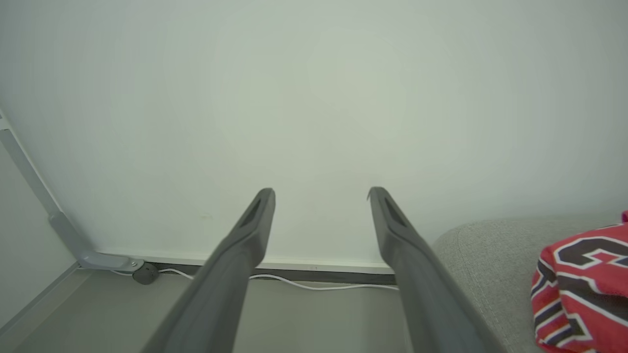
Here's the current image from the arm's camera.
### So which is further, the point at <54, 335> or the pale wall at <314, 98>?
[a] the pale wall at <314, 98>
[b] the point at <54, 335>
b

### Depth estimate for the point at <354, 100>, please.
[a] 20.4 centimetres
[b] 37.1 centimetres
[c] 11.3 centimetres
b

### How far into the scene is the point at <554, 124>, counting from the camera?
[a] 70.8 centimetres
[b] 294.6 centimetres
[c] 144.4 centimetres
[d] 34.7 centimetres
d

### Need depth of the point at <99, 149> from the camera.
[a] 47.2 centimetres
[b] 68.5 centimetres
[c] 99.5 centimetres
[d] 144.5 centimetres
a

### For this image, determine the depth of the point at <446, 171>.
[a] 117.2 centimetres
[b] 69.5 centimetres
[c] 41.3 centimetres
c

